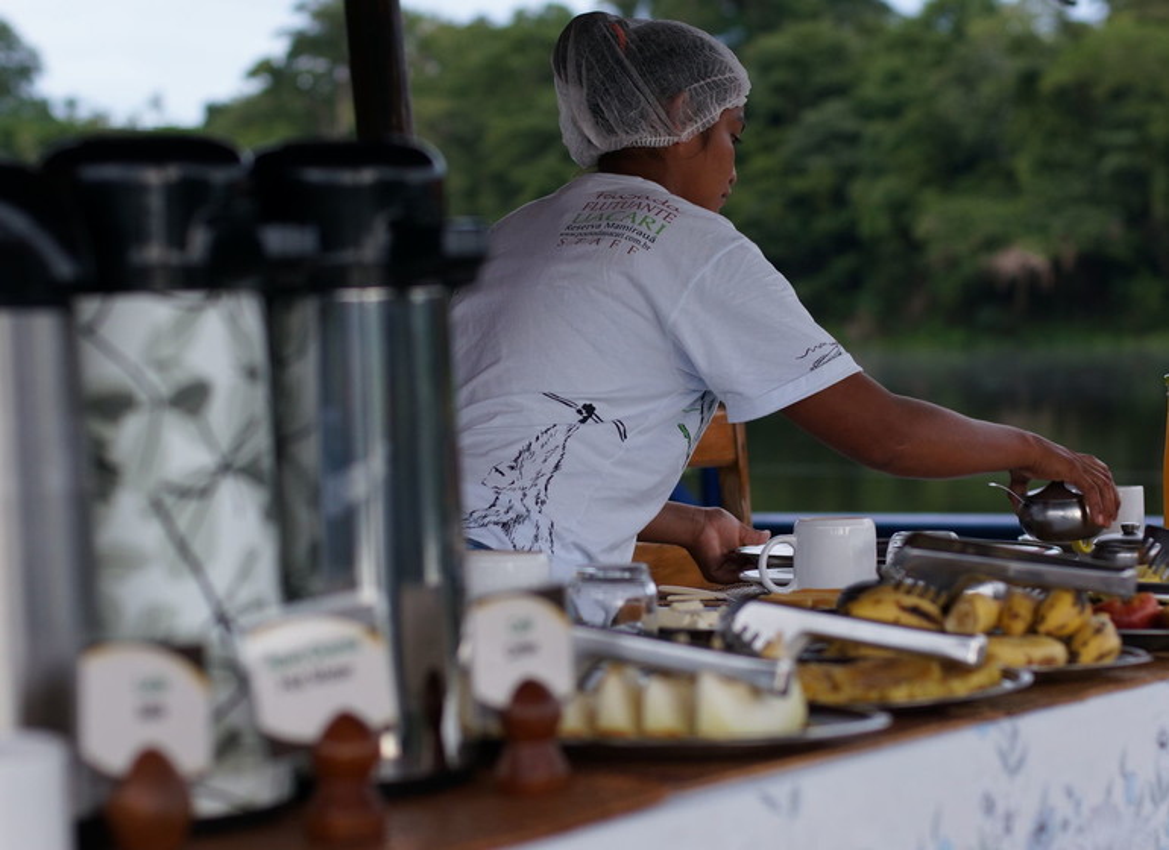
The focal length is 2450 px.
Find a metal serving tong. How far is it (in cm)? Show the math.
Position in the image: (844, 629)
Edges: (723, 620), (984, 647)
Span in the image = √((984 − 723)² + (647 − 620)²) = 262 px
Physical span ≈ 18.3 cm
Depth = focal length × physical span ÷ span in the image = 2450 × 18.3 ÷ 262 = 171.1 cm
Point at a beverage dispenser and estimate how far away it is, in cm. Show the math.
Position in the image: (176, 421)
Edges: (146, 135), (225, 815)
Span in the image = √((225 − 146)² + (815 − 135)²) = 685 px
Physical span ≈ 38.2 cm
Depth = focal length × physical span ÷ span in the image = 2450 × 38.2 ÷ 685 = 136.6 cm
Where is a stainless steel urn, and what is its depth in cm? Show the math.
Position in the image: (371, 412)
Edges: (339, 143), (412, 780)
Span in the image = √((412 − 339)² + (780 − 143)²) = 641 px
Physical span ≈ 37.4 cm
Depth = focal length × physical span ÷ span in the image = 2450 × 37.4 ÷ 641 = 142.9 cm
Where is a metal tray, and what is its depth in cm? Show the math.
Position in the image: (747, 746)
Edges: (568, 752), (890, 721)
Span in the image = √((890 − 568)² + (752 − 721)²) = 323 px
Physical span ≈ 20.4 cm
Depth = focal length × physical span ÷ span in the image = 2450 × 20.4 ÷ 323 = 154.7 cm
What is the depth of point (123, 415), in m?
1.37
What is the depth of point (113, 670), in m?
1.30
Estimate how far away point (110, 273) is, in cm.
135.9
